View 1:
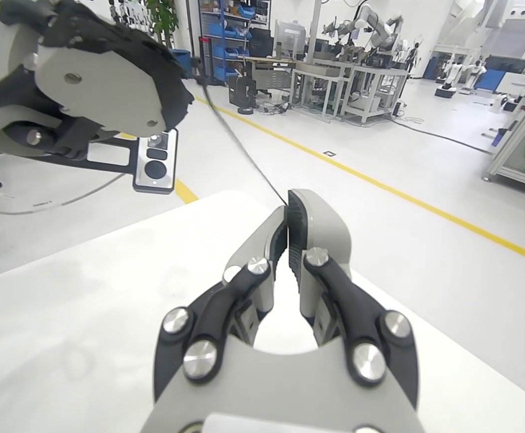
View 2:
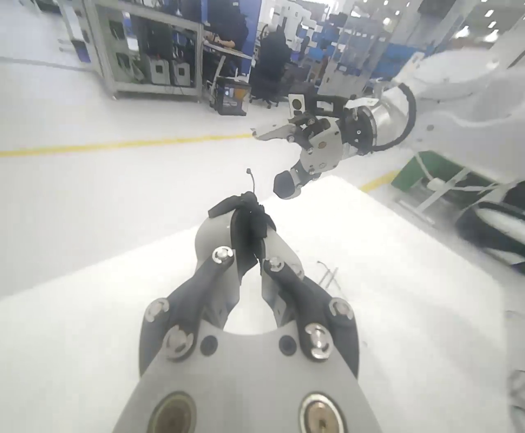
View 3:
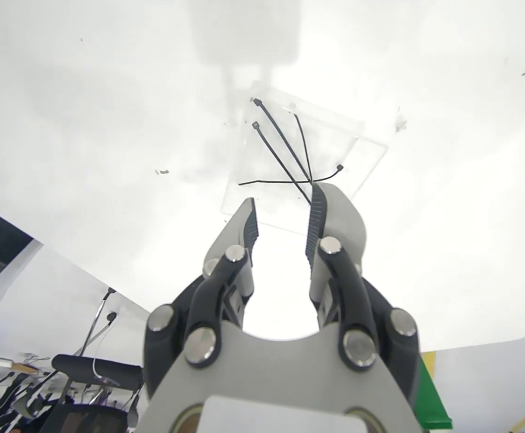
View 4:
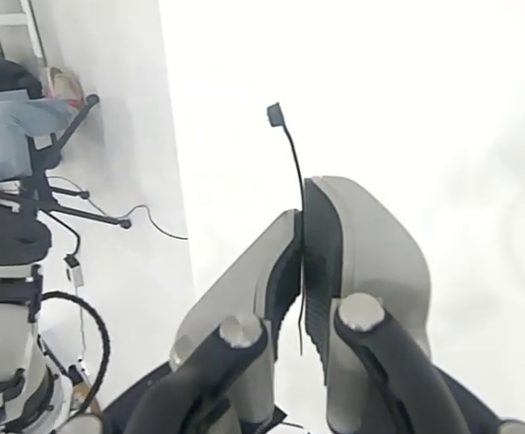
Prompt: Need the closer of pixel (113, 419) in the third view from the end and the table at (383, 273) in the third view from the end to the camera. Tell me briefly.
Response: Pixel (113, 419) in the third view from the end is nearer the lens.

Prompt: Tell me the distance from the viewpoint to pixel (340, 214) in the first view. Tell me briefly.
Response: Around 1.62 m.

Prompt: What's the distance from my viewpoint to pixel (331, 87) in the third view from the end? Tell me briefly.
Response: It's roughly 4.43 m from the lens.

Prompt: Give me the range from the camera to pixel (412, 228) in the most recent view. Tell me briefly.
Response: I'd say 0.33 m.

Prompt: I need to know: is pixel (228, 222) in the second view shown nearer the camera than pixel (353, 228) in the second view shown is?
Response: Yes.

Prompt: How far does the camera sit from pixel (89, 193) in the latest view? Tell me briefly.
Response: That's 2.71 m.

